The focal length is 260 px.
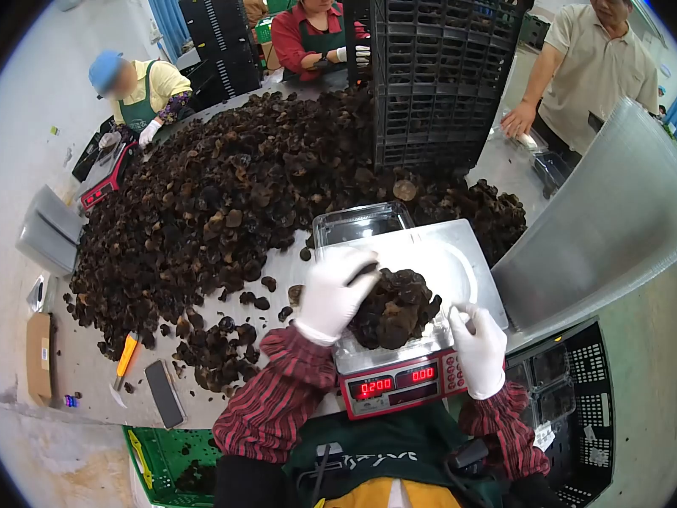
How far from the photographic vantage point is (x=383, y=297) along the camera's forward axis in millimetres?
368

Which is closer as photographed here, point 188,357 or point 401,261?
point 401,261

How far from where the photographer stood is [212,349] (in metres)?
0.482

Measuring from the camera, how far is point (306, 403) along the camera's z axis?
326 mm

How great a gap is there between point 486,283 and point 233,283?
1.697 ft

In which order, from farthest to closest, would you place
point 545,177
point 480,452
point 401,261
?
point 545,177
point 401,261
point 480,452

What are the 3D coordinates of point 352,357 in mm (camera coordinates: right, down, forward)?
(21, 155, 366)

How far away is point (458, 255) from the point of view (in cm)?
42.5

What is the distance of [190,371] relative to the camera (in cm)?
47.6

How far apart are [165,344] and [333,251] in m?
0.537

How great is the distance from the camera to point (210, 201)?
579 mm

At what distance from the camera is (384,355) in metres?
0.366

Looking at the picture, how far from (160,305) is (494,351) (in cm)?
70.8

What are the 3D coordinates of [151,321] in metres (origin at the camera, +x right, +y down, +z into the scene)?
(-0.500, 0.169, 0.544)

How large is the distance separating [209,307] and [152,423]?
0.364 m

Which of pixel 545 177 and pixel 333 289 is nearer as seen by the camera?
pixel 333 289

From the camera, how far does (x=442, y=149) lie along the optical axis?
0.545 metres

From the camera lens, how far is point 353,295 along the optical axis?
294mm

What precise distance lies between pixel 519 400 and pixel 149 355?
766 mm

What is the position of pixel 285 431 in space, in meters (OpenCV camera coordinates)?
(-0.070, 0.225, 0.271)

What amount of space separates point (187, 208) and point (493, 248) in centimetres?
71.7

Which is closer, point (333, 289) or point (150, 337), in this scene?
point (333, 289)

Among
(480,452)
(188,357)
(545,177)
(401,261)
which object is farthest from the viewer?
(545,177)
